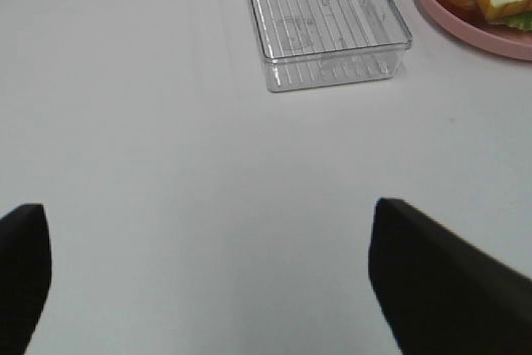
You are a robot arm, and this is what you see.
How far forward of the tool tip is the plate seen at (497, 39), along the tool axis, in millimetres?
Roughly 352 millimetres.
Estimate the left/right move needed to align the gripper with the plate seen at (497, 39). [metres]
0.274 metres right or so.
